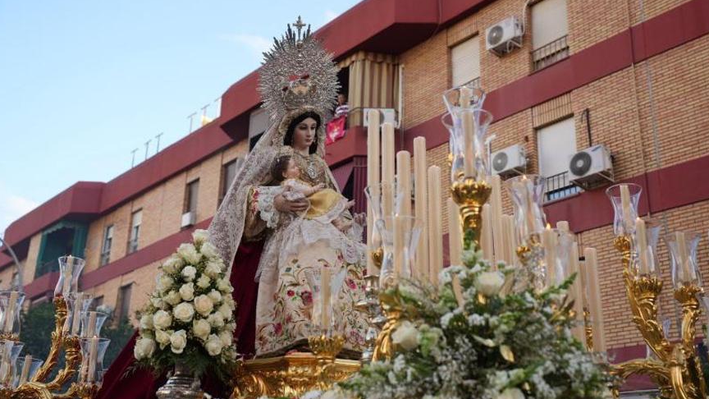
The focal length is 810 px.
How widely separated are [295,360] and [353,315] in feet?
2.54

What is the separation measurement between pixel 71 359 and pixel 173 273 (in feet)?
5.05

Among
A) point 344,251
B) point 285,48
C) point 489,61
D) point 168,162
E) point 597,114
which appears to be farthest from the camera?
point 168,162

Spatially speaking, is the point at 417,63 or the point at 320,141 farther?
the point at 417,63

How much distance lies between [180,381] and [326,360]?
1.38 metres

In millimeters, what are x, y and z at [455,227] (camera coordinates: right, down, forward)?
(392, 110, 3123)

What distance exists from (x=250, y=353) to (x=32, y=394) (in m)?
1.54

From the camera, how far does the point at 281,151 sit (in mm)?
5832

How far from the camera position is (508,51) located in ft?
47.3

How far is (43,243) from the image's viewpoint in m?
27.1

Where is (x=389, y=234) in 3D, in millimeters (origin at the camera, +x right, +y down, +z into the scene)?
(126, 126, 2922)

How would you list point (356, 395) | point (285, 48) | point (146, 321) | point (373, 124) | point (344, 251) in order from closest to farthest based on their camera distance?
point (356, 395)
point (373, 124)
point (146, 321)
point (344, 251)
point (285, 48)

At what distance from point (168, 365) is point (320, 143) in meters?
2.47

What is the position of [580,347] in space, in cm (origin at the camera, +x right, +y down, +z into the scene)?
(67, 44, 240)

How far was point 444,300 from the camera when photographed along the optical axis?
243 cm

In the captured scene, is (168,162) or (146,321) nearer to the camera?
(146,321)

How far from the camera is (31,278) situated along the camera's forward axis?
2703 cm

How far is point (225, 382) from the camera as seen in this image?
4624mm

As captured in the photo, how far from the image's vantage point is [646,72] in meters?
12.0

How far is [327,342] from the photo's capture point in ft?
10.5

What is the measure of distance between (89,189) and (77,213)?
0.84 metres

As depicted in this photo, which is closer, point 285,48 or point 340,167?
point 285,48

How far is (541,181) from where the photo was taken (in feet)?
9.99
